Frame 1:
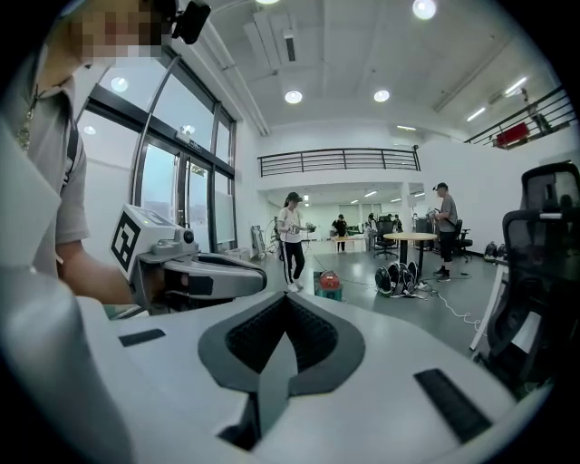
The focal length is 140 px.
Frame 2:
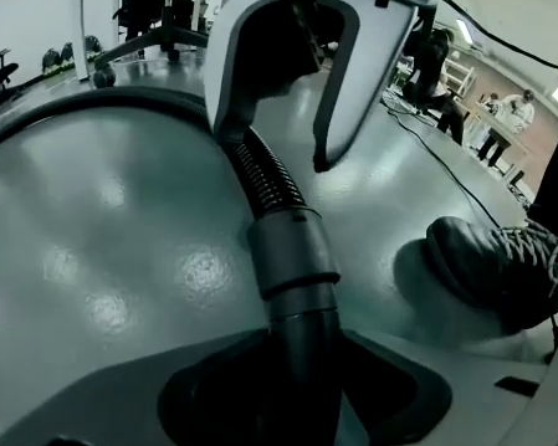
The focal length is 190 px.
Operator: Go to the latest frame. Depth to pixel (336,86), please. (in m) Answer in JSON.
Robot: {"answer_m": 0.07}
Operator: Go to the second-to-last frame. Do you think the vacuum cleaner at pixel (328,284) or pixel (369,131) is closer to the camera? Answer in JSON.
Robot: {"answer": "vacuum cleaner at pixel (328,284)"}
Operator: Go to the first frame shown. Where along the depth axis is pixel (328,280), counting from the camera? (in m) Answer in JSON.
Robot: {"answer_m": 1.47}
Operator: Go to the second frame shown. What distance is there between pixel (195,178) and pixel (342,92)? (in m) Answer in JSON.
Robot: {"answer_m": 0.15}
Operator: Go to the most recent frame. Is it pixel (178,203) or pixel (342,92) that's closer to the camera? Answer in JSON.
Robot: {"answer": "pixel (342,92)"}
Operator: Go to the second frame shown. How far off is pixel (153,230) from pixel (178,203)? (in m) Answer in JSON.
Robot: {"answer_m": 0.03}
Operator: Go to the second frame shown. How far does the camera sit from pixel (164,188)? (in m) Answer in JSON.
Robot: {"answer_m": 0.16}
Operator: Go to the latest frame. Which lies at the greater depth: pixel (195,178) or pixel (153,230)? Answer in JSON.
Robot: {"answer": "pixel (195,178)"}
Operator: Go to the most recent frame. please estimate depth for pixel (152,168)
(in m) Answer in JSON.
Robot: {"answer_m": 0.18}
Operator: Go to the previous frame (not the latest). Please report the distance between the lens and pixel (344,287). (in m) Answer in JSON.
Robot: {"answer_m": 2.08}
